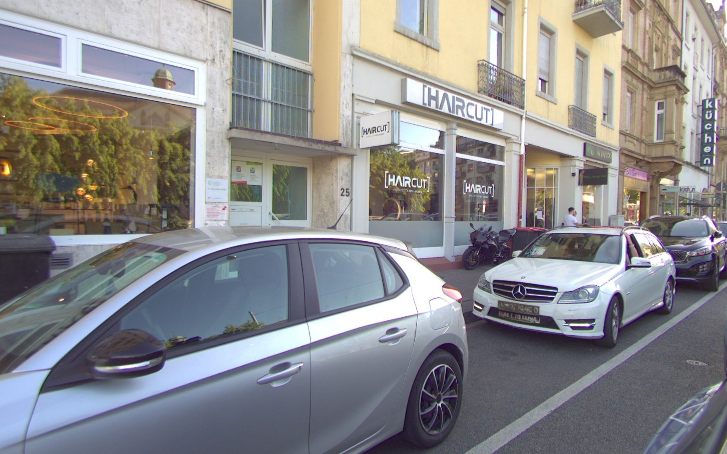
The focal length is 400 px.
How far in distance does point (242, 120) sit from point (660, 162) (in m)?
22.5

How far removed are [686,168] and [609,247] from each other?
27115 mm

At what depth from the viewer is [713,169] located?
3265 cm

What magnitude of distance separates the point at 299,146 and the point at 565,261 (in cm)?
462

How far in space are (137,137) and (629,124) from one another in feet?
69.0

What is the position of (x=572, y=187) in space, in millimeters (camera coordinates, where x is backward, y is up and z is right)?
(-15306, 1461, 7934)

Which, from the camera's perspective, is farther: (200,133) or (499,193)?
(499,193)

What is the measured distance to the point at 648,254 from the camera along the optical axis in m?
6.14

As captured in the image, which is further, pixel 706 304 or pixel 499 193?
pixel 499 193

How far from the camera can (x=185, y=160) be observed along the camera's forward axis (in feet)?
22.5

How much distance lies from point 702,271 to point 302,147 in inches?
345

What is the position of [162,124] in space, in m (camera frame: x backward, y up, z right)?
(-7.96, 1.98, -4.04)

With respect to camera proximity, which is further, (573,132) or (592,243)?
(573,132)

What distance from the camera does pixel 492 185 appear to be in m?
11.6

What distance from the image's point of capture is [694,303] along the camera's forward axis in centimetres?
733

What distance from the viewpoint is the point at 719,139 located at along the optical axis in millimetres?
35032

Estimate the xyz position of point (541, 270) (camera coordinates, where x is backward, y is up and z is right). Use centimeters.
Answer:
(-526, -54, 231)

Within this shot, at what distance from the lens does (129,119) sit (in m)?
9.90

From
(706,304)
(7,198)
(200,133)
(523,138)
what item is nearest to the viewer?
(200,133)

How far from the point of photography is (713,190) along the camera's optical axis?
31.0 m

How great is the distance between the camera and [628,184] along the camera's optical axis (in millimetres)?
18645

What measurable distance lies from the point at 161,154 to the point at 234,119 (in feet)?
6.56

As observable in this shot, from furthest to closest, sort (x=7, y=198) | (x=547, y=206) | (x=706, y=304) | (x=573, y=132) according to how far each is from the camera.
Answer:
(x=547, y=206) → (x=573, y=132) → (x=7, y=198) → (x=706, y=304)
